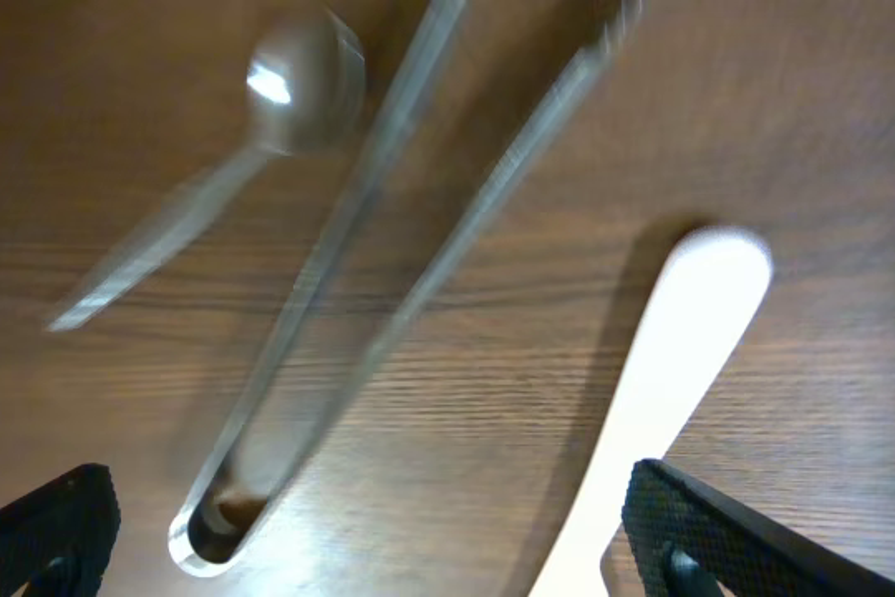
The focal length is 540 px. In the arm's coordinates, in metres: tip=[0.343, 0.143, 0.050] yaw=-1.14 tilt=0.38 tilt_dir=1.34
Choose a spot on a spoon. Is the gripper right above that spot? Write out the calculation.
Spoon: pixel (309, 63)
Where the gripper would land: (437, 371)
Gap right in the picture: about -0.039 m
Gap up in the picture: about 0.084 m
Picture right, in the arm's axes = (cos(yaw), sin(yaw)) = (cos(-1.14), sin(-1.14)) = (0.418, -0.909)
Picture up, in the arm's axes = (-sin(yaw), cos(yaw)) = (0.909, 0.418)
Move = gap right * picture right + gap up * picture up = -0.039 * (0.418, -0.909) + 0.084 * (0.909, 0.418) = (0.060, 0.071) m
Target = tip + move = (0.343, 0.143) + (0.060, 0.071) = (0.403, 0.214) m
Length of the move = sqrt(0.060^2 + 0.071^2) = 0.093 m
Lined up (within 0.02 m)? 0.093 >= 0.02, so no
